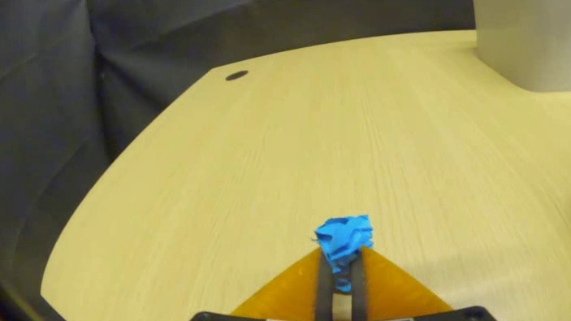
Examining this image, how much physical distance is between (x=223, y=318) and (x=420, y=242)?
0.134 m

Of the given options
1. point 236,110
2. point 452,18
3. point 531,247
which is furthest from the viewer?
point 452,18

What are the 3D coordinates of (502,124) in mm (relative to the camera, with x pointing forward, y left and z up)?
(201, -225, 39)

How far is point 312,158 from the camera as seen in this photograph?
0.841 ft

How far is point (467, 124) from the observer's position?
0.725ft

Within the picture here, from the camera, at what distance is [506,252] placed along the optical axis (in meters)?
0.112

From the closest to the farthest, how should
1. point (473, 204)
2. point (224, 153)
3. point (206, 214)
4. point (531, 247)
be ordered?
1. point (531, 247)
2. point (473, 204)
3. point (206, 214)
4. point (224, 153)

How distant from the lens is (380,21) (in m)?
0.583

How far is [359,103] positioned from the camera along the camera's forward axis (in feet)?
1.046

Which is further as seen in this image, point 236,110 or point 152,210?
point 236,110

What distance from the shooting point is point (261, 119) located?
1.169 feet

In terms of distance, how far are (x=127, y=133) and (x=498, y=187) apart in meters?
1.260

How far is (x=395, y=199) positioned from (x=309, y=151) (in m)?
0.110

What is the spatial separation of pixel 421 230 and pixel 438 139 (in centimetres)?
11.7

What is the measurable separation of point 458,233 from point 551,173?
0.116 metres

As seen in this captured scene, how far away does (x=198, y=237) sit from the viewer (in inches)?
8.43

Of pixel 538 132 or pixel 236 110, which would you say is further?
pixel 236 110

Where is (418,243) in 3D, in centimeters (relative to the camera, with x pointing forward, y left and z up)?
(14.8, -8.5, -6.5)

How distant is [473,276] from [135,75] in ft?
3.558

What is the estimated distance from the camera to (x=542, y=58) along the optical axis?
7.13 inches

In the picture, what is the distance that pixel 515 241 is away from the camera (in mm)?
114

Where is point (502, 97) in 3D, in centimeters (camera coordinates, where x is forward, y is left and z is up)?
(23.6, -27.1, 8.6)
